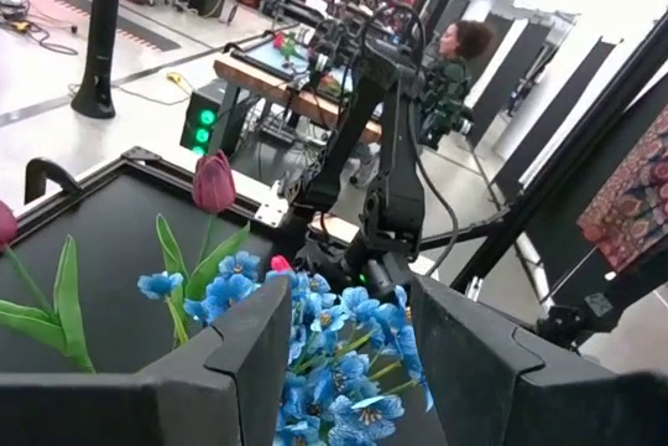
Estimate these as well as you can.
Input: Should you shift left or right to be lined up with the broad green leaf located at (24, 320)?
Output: left
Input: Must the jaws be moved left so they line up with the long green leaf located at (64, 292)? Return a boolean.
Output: true
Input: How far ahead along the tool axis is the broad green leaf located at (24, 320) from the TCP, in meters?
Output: ~0.142 m
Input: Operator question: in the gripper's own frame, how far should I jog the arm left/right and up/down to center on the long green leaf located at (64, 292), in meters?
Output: left by 0.202 m / down by 0.094 m
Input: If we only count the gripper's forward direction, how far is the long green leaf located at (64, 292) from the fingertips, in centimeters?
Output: ~16.6 cm
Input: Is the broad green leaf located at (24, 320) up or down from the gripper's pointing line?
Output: down
